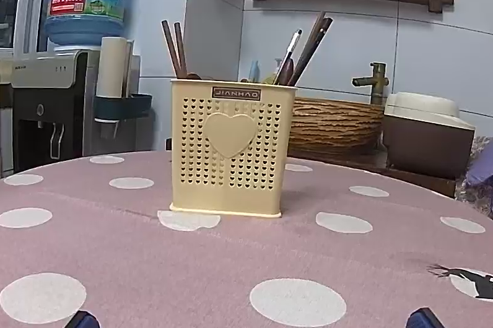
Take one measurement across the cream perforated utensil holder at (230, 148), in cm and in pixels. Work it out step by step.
Actual span ≈ 12.9 cm
Edges: (172, 143), (286, 152)
Span in the image = √((286 − 172)² + (152 − 143)²) = 114 px
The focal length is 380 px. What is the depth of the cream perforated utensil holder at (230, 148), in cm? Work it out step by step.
Distance = focal length × actual span ÷ span in the image = 380 × 12.9 ÷ 114 = 43.0 cm
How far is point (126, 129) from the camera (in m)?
1.129
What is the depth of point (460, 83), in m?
1.132
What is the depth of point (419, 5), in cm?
111.3
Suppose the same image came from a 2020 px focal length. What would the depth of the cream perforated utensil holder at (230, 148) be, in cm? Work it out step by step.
Distance = focal length × actual span ÷ span in the image = 2020 × 12.9 ÷ 114 = 228.6 cm
